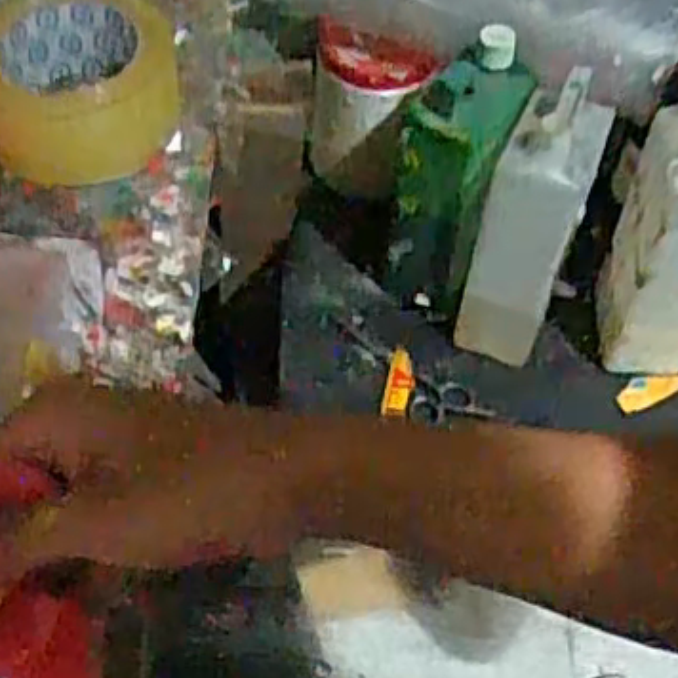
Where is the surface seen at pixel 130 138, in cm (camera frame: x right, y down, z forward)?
(-11.5, -11.0, 59.8)

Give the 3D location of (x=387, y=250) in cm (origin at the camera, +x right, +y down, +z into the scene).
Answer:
(3.5, -6.6, 82.8)

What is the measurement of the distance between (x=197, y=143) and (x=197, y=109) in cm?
1.8

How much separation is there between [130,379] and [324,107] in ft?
1.37

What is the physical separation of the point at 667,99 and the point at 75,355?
460mm

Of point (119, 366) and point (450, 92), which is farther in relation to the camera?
point (450, 92)

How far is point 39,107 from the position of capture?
0.57 meters

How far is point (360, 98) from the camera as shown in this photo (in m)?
0.87

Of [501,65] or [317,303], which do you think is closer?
[501,65]

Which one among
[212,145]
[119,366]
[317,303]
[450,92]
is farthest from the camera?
[317,303]

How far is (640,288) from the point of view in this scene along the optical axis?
79.0cm

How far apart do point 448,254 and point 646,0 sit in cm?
21.6

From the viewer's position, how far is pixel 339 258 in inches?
32.75

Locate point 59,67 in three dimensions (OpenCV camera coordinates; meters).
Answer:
(-0.160, -0.155, 0.622)

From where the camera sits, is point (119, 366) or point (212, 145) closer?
point (119, 366)

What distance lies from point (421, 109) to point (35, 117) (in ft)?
0.91

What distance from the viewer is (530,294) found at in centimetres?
84.3

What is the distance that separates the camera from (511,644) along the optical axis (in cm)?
45.0

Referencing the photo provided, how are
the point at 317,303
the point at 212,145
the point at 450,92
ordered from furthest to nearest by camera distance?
the point at 317,303 > the point at 450,92 > the point at 212,145

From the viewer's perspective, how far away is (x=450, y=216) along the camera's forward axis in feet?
2.67

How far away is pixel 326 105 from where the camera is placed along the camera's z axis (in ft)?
2.83

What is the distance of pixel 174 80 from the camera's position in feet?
1.92

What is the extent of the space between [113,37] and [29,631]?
1.145ft
